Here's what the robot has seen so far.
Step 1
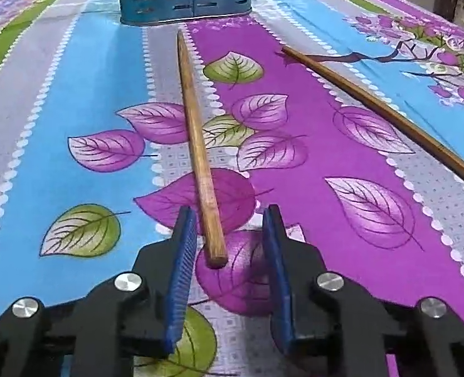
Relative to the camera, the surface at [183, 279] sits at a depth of 0.094 m.
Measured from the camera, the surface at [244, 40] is 0.271 m away.
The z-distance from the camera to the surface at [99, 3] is 0.360 m.
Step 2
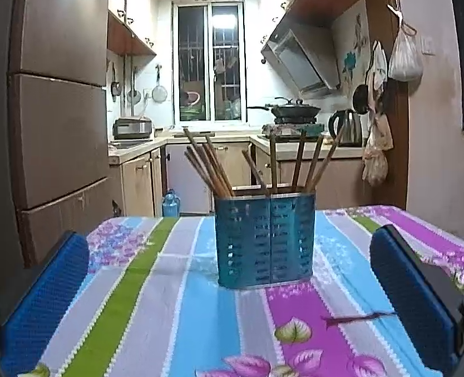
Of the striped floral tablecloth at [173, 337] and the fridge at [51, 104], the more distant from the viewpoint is the fridge.
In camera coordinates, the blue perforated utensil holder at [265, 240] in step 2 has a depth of 0.478 m.
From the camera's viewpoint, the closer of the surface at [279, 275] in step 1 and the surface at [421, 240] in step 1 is the surface at [279, 275] in step 1.
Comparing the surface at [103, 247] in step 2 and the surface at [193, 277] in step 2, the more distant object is the surface at [103, 247] in step 2.
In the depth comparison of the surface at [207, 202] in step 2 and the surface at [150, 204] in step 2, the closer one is the surface at [150, 204] in step 2.
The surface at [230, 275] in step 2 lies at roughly 0.489 m from the camera.
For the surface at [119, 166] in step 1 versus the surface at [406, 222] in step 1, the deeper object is the surface at [119, 166] in step 1.
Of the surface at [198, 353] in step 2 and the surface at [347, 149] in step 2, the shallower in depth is the surface at [198, 353] in step 2.
